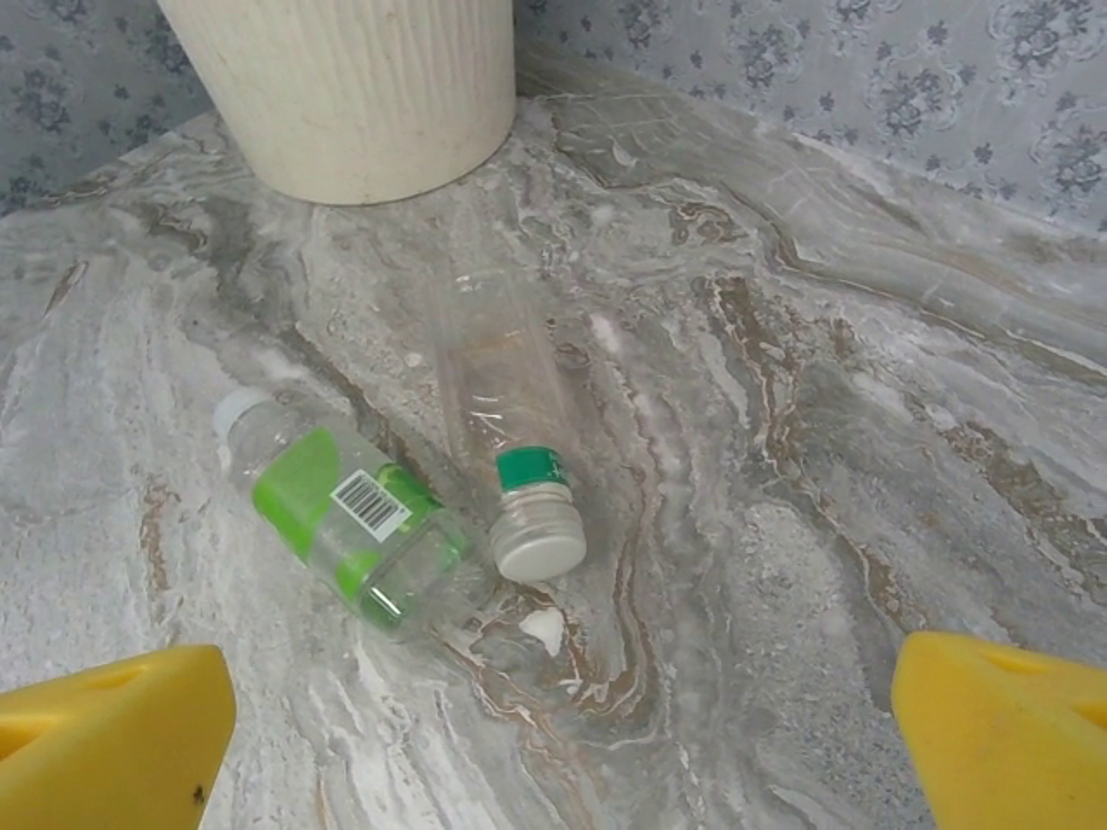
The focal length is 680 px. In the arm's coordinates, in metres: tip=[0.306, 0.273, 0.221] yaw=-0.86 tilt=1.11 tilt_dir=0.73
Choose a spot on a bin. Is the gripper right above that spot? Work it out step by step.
Bin: at (348, 89)
Spot straight below the gripper: below the image
Error right in the image ≈ -0.129 m
Error up in the image ≈ 0.384 m
Image right, in the arm's axes = (cos(yaw), sin(yaw)) = (cos(-0.86), sin(-0.86)) = (0.652, -0.758)
Image up, in the arm's axes = (-sin(yaw), cos(yaw)) = (0.758, 0.652)
Move = error right × image right + error up × image up = -0.129 × (0.652, -0.758) + 0.384 × (0.758, 0.652) = (0.207, 0.348) m
Goal = tip + move = (0.306, 0.273) + (0.207, 0.348) = (0.513, 0.621) m
Distance to move = √(0.207² + 0.348²) = 0.405 m
Lined up (within 0.02 m)? 0.405 ≥ 0.02, so no
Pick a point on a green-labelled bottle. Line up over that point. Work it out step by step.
Green-labelled bottle: at (355, 521)
Spot straight below the gripper: below the image
Error right in the image ≈ -0.089 m
Error up in the image ≈ 0.107 m
Image right, in the arm's axes = (cos(yaw), sin(yaw)) = (cos(-0.86), sin(-0.86)) = (0.652, -0.758)
Image up, in the arm's axes = (-sin(yaw), cos(yaw)) = (0.758, 0.652)
Move = error right × image right + error up × image up = -0.089 × (0.652, -0.758) + 0.107 × (0.758, 0.652) = (0.023, 0.137) m
Goal = tip + move = (0.306, 0.273) + (0.023, 0.137) = (0.329, 0.410) m
Distance to move = √(0.023² + 0.137²) = 0.139 m
Already lined up (within 0.02 m)? 0.139 ≥ 0.02, so no
